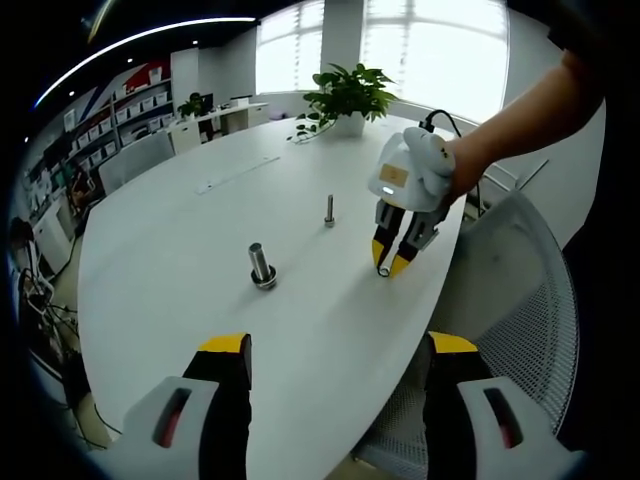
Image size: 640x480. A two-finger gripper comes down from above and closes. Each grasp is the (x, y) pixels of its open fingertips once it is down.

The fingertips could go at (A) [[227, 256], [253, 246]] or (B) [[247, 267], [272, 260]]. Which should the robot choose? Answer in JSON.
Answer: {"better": "B", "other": "misses"}

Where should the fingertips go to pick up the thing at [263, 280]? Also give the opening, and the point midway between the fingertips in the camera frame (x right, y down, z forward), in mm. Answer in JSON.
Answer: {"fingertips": [[241, 262], [280, 269]], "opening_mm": 55, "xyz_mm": [-91, 27, 255]}

